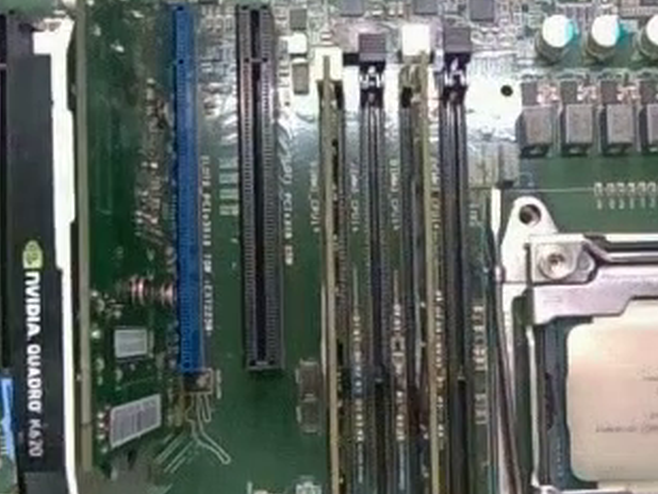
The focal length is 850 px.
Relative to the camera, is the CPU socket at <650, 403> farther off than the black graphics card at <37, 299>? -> Yes
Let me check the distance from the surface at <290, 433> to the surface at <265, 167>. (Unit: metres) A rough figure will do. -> 0.07 m
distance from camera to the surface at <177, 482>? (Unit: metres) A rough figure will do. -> 0.21 m
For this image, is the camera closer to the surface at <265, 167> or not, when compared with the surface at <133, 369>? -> No
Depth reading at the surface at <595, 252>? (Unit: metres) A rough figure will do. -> 0.21 m
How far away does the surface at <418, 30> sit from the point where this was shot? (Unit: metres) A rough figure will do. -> 0.20 m
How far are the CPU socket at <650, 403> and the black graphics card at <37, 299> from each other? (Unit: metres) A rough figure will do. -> 0.14 m
